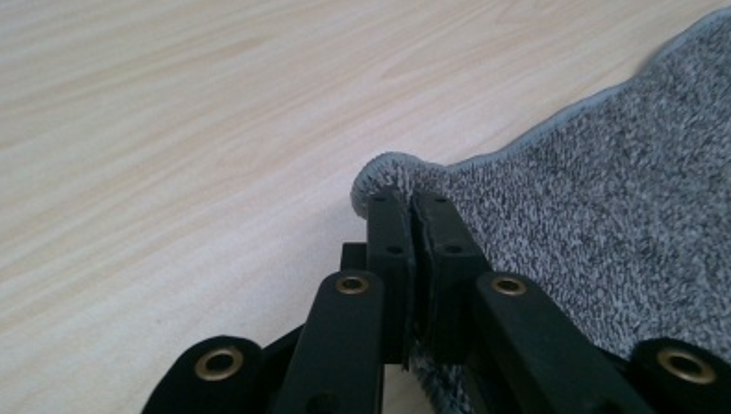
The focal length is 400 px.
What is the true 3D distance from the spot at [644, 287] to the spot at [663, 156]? 7.0 cm
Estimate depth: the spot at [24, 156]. 17.4 cm
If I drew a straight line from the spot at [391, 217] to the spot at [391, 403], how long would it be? 5.8 cm
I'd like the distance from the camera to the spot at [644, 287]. 13.0 cm
